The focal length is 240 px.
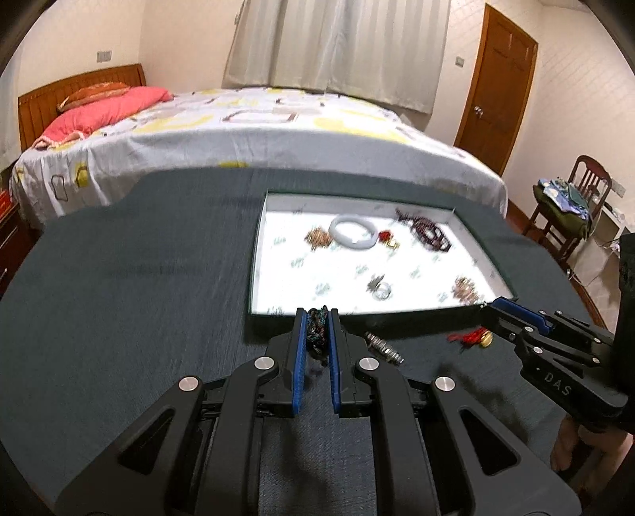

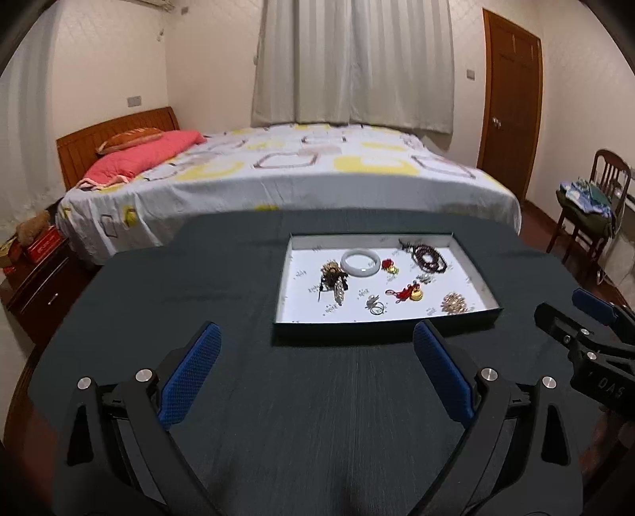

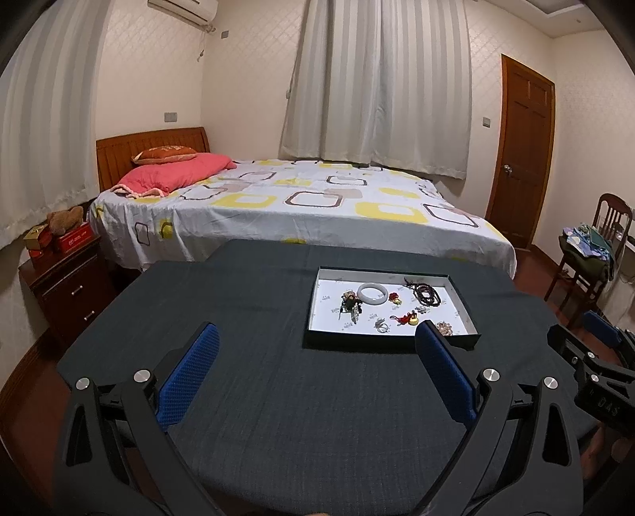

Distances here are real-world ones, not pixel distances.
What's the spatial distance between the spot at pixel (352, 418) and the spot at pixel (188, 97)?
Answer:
About 253.9cm.
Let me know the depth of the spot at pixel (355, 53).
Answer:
About 151.4cm.
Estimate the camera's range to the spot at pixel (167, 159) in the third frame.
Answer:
About 120.4cm.
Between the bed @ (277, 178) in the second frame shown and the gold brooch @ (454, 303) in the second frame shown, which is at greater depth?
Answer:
The bed.
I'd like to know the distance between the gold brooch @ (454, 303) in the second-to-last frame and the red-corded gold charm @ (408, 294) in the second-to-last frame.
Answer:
About 7.4cm.
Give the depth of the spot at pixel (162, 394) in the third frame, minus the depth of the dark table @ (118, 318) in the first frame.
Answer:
-12.6cm.
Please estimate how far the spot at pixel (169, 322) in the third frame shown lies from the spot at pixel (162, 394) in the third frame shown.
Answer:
About 43.6cm.
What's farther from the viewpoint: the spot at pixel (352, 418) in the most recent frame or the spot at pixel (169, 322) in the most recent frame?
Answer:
The spot at pixel (169, 322) in the most recent frame.
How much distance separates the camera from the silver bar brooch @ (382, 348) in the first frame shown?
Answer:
About 20.8cm.
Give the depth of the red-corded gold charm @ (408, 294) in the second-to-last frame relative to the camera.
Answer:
About 35.3cm.
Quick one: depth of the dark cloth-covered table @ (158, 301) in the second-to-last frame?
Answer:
About 35.2cm.
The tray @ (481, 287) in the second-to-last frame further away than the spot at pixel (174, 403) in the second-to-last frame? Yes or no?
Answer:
Yes.
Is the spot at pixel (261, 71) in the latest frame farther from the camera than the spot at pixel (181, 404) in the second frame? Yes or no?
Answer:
Yes.
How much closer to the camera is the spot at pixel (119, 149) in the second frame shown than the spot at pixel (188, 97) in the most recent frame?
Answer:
74.6cm.
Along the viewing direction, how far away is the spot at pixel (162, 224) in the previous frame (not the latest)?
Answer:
About 71.7cm.
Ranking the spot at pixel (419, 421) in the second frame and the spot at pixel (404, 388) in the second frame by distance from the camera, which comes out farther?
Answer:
The spot at pixel (404, 388) in the second frame.
